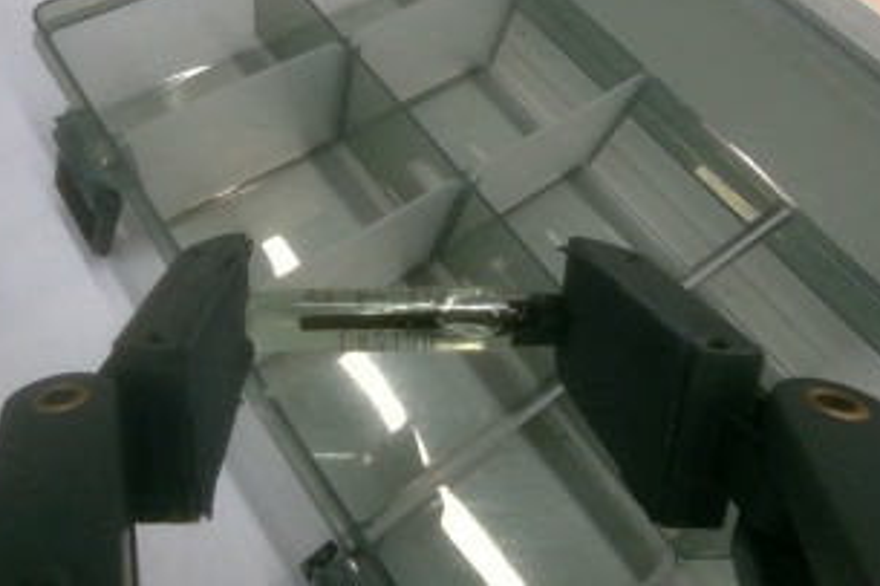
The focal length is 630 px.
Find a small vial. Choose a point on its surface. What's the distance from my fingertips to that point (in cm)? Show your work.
Where the fingertips would meet: at (397, 276), depth ≈ 11.2 cm
Small vial: at (411, 318), depth ≈ 8.7 cm
Ahead = object depth − fingertip depth = 8.7 − 11.2 = -2.5 cm
Right of the fingertips ≈ 0.0 cm
Down from the fingertips ≈ 0.4 cm
Distance = √(ahead² + right² + down²) = √((-2.5)² + 0.0² + 0.4²) = 2.5 cm
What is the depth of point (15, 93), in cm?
19.3
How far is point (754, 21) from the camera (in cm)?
24.1
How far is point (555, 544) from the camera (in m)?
0.147
